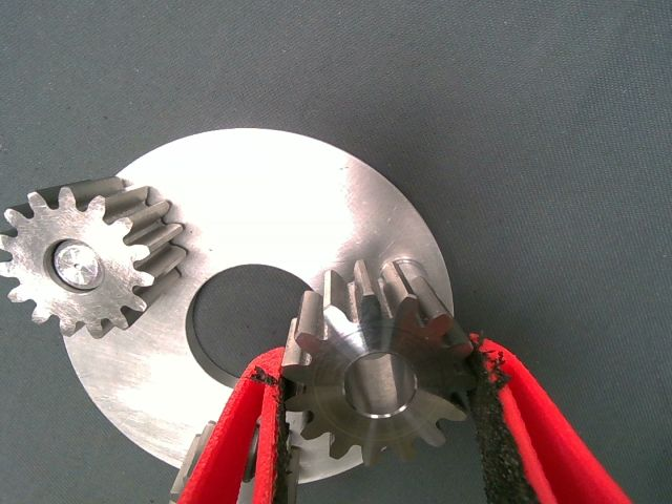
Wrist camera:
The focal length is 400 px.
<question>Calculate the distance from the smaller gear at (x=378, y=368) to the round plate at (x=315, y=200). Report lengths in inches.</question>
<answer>2 inches</answer>
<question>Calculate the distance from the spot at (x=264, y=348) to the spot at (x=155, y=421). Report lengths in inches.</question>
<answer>2 inches</answer>
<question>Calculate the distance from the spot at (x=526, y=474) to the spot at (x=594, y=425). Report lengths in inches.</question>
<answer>5 inches</answer>
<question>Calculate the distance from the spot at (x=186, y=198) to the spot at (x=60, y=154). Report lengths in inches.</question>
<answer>2 inches</answer>
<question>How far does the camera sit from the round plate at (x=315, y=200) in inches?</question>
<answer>5 inches</answer>
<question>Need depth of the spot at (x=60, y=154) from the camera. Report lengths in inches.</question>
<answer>5 inches</answer>
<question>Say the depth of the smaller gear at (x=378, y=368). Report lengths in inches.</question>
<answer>4 inches</answer>
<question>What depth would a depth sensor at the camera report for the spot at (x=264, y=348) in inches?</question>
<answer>6 inches</answer>
